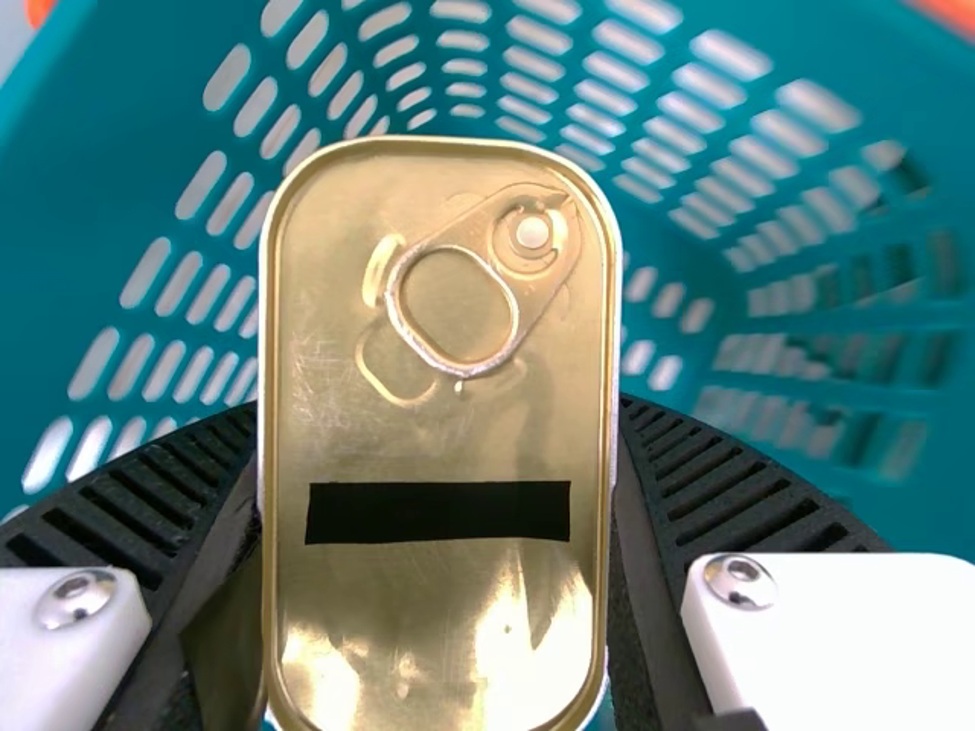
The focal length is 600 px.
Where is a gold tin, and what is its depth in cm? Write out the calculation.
Location: (444, 611)
Edge pixels: (258, 432), (616, 435)
Size in pixels = √((616 - 258)² + (435 - 432)²) = 358 px
Real size ≈ 5.8 cm
Distance = focal length · real size / size in pixels = 600 · 5.8 / 358 = 9.7 cm
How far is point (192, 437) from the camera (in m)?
0.102
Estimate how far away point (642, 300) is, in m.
0.302
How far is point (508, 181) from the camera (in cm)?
9.8
